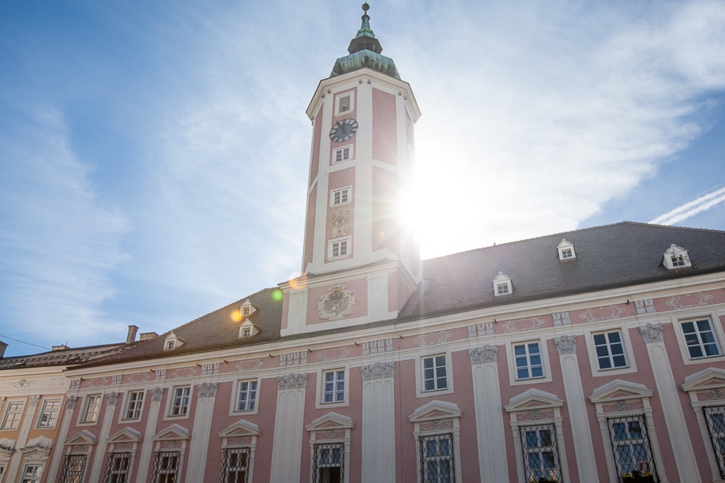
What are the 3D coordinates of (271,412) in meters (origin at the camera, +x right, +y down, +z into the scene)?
(-4.30, 8.05, 26.91)

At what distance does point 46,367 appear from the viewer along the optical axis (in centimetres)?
3413

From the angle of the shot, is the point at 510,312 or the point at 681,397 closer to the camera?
the point at 681,397

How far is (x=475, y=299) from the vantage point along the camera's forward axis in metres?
26.2

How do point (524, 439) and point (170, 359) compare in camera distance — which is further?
point (170, 359)

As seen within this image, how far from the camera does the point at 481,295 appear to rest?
86.9ft

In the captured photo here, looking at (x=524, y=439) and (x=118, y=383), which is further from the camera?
(x=118, y=383)

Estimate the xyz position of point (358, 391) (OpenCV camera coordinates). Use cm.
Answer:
(-16, 670, 2549)

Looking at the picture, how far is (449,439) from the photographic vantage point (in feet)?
74.5

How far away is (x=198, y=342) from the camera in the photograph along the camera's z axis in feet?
106

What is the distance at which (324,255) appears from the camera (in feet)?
102

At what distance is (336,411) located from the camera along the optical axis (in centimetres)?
2556

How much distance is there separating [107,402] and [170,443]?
567 cm

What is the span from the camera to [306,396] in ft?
87.3

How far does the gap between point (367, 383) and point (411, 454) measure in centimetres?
371

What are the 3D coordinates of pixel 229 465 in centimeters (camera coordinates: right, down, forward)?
(-614, 1033, 2636)

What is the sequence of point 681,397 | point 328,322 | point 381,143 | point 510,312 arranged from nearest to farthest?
point 681,397 → point 510,312 → point 328,322 → point 381,143

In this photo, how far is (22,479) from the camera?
30.5 metres

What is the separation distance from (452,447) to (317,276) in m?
11.4

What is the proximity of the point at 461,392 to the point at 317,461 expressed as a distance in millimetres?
7013

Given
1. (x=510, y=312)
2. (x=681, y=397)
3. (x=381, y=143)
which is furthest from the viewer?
(x=381, y=143)

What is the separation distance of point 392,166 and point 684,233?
50.0 feet

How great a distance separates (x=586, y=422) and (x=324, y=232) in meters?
16.5
